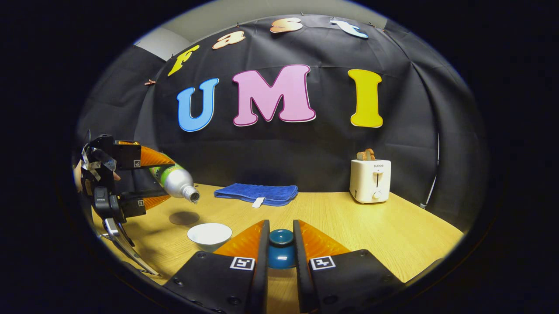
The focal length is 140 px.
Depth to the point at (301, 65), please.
Its depth is about 49.6cm.
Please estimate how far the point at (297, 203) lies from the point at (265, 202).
Roughly 11.8cm.
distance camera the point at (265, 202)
About 50.4cm.
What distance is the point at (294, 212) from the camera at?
41.3cm from the camera.
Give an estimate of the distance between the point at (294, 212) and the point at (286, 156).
Estimated: 29.8cm.
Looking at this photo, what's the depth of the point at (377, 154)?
Around 50.8cm.
